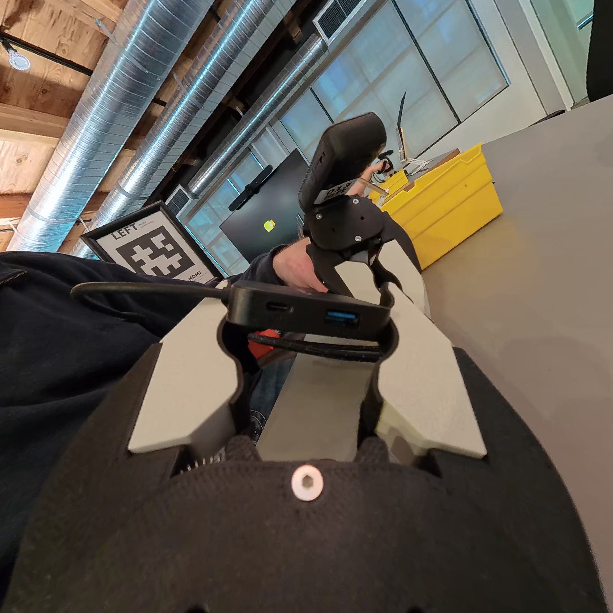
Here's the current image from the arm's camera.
(1) depth of point (562, 27)
I need it in centimetres. Digits only.
Solution: 329.2
(2) quick q: point (274, 429) under 20 cm from the cam?
Solution: no
(3) What is the depth value of point (609, 278) in centimetres? Digits only.
Solution: 17.6
(4) Ranking point (129, 17) and point (357, 553) by distance from the camera, which comes out farther?
Solution: point (129, 17)
(5) Please determine whether point (267, 451) is closer to the camera than point (603, 388).
Solution: no
(6) Could you work out the distance between point (274, 429) and point (609, 278) in centimetres? Digits only.
Solution: 31.8
(7) Estimate the distance that separates point (603, 388) and point (562, 27). I need it in centimetres. Digits only.
Solution: 573.5
